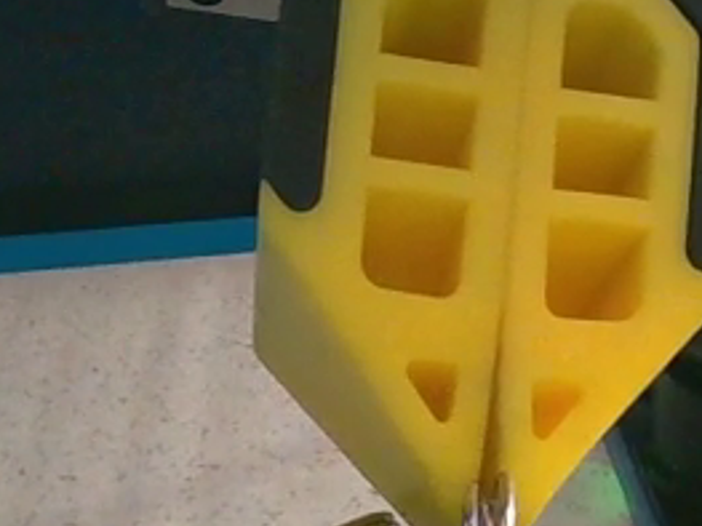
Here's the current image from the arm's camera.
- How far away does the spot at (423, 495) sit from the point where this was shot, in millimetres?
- 105 millimetres.
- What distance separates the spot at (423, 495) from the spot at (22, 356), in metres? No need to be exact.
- 0.52 metres.
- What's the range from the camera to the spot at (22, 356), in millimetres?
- 592 millimetres.
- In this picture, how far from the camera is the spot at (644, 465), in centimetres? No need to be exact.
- 45 centimetres.
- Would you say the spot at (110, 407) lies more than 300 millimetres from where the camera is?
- Yes.
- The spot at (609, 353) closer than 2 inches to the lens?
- No.
